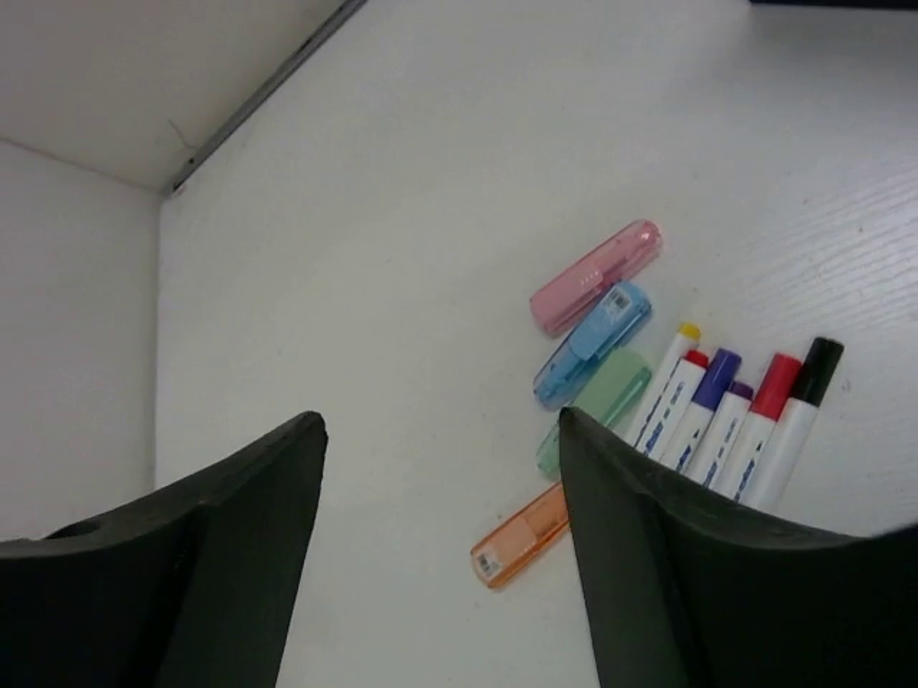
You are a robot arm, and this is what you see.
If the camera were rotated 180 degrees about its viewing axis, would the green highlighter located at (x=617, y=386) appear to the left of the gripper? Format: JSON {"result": "yes"}
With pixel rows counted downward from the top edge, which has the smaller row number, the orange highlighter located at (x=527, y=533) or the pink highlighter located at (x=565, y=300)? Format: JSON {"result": "the pink highlighter"}
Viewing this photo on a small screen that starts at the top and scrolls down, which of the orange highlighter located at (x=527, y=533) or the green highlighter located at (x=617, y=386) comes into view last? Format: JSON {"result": "the orange highlighter"}
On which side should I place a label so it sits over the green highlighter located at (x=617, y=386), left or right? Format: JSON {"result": "right"}
